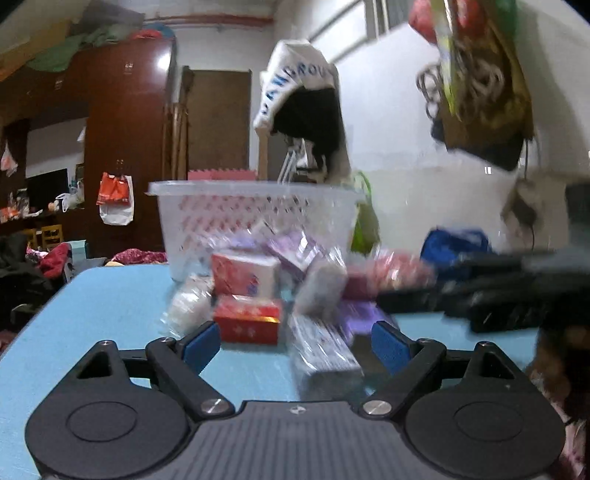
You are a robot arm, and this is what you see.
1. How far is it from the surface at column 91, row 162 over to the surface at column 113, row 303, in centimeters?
~241.8 centimeters
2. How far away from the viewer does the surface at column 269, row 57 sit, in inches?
I'd estimate 99.6 inches.
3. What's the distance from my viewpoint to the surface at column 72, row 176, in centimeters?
209.1 centimeters.
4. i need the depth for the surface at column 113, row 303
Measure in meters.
0.260 meters, roughly.
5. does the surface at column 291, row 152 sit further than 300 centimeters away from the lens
No
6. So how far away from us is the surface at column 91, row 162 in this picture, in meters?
About 1.820 meters.
